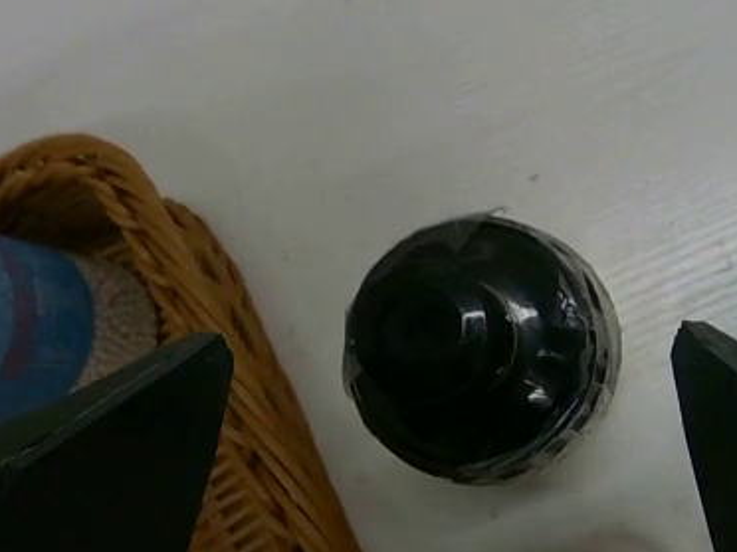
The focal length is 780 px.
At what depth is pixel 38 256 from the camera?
25.5 centimetres

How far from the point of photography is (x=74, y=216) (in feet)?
0.94

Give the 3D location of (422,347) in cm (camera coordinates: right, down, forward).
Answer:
(1.1, 1.4, 15.9)

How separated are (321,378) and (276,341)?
0.075 feet

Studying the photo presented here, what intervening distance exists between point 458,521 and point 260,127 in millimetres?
167

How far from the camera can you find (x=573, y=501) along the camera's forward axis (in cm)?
25.4

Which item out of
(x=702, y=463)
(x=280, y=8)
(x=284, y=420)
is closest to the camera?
(x=702, y=463)

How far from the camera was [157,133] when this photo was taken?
328 mm

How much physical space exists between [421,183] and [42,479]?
0.21 m

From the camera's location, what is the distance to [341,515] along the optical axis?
26.6 centimetres

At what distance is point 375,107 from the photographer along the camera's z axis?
301 millimetres

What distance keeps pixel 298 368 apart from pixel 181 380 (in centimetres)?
16.2

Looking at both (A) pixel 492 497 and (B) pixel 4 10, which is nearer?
(A) pixel 492 497

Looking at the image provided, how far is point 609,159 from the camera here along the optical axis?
270 mm

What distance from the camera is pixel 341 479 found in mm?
279

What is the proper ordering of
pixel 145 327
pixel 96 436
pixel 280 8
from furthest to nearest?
pixel 280 8 → pixel 145 327 → pixel 96 436

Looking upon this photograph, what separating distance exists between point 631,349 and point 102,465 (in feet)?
0.64

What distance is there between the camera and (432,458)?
165 mm

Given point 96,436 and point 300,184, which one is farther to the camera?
point 300,184

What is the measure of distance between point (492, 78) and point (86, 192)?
14.9cm

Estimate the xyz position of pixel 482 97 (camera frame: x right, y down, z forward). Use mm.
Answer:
(43, -67, 288)

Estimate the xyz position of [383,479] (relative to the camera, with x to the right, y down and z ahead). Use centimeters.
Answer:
(0.6, 7.1, 27.5)

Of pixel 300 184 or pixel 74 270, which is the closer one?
pixel 74 270
